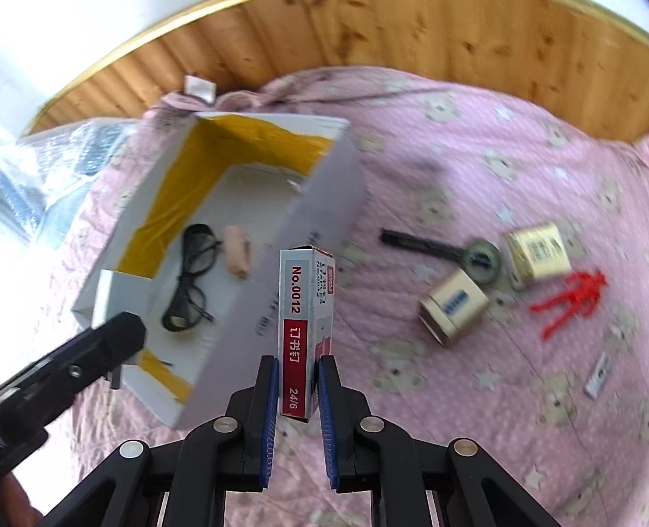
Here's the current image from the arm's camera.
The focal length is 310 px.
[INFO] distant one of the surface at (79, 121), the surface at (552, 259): the surface at (79, 121)
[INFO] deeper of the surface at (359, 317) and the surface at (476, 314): the surface at (359, 317)
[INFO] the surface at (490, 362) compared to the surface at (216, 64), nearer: the surface at (490, 362)
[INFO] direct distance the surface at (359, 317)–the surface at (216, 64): 49.0cm
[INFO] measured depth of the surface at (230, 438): 6.8cm
